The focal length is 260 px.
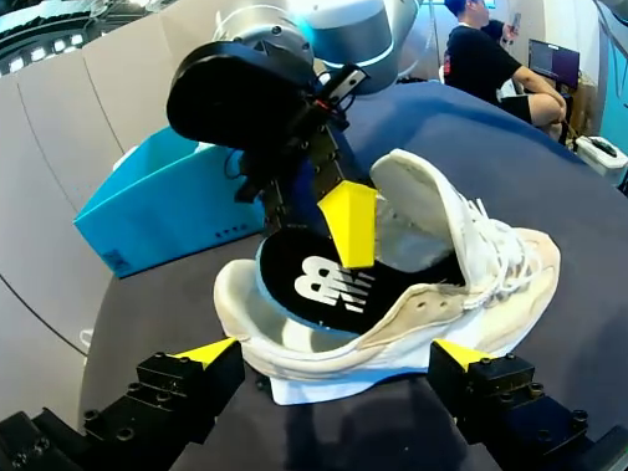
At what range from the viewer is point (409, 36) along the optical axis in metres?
1.526

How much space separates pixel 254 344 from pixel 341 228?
81 millimetres

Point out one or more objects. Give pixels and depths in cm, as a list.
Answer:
- insole (315,293): 12.6 cm

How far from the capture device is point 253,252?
1.108 ft

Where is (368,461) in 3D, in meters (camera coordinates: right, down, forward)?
(0.036, 0.168, 0.138)

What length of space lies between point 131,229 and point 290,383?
31.5cm

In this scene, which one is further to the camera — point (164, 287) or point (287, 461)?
point (164, 287)

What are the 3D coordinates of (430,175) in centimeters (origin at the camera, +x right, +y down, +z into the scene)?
(4.8, -2.5, 9.9)

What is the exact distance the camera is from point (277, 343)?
0.479ft

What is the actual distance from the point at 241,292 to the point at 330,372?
6.9 centimetres

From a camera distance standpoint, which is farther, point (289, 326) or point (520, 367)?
point (289, 326)

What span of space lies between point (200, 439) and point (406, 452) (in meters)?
0.160

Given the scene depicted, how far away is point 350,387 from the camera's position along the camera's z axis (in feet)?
0.572

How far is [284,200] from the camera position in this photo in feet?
0.534

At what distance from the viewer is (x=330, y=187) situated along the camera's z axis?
0.135 metres

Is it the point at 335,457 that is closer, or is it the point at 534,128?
the point at 335,457

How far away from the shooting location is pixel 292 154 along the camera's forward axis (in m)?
0.162

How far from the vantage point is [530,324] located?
0.144m
